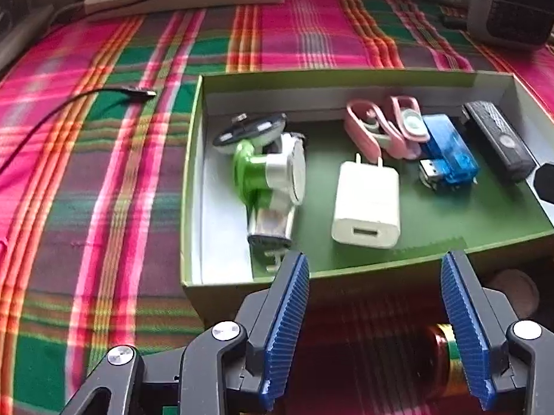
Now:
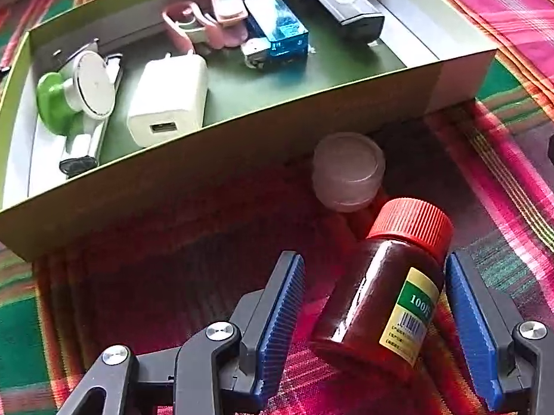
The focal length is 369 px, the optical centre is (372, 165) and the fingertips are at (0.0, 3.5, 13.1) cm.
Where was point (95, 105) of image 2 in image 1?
[298, 191]
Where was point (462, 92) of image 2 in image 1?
out of view
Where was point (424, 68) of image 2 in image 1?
out of view
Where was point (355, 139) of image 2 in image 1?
[521, 277]
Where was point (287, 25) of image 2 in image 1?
[461, 155]
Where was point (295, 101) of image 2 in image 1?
[491, 249]
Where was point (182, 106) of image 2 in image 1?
[390, 221]
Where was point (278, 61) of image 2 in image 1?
[449, 186]
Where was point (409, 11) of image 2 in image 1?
[546, 153]
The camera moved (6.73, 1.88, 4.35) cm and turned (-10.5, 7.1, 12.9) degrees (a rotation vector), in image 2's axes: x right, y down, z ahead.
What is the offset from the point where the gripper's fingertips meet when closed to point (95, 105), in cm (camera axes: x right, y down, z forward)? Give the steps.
Same point in image 1: (298, 191)
Lens distortion: too large to triangulate
Estimated depth ≈ 13.1 cm
Right of the camera ≈ -12.6 cm
Down from the camera ≈ -2.7 cm
Offset = (right, down, depth) - fingertips = (-12.6, -2.7, 13.1) - (0.0, 3.5, 13.1) = (-12.6, -6.2, 0.0) cm
If I closed now, would that point be between the fingertips? no
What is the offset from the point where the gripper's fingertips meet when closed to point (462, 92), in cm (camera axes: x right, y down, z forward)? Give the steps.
Same point in image 1: out of view, so can't triangulate
Estimated depth ≈ 18.4 cm
Right of the camera ≈ 4.7 cm
Down from the camera ≈ -3.7 cm
Offset = (right, down, depth) - fingertips = (4.7, -3.7, 18.4) - (0.0, 3.5, 13.1) = (4.7, -7.2, 5.3) cm
If I closed now, would that point be between the fingertips? no
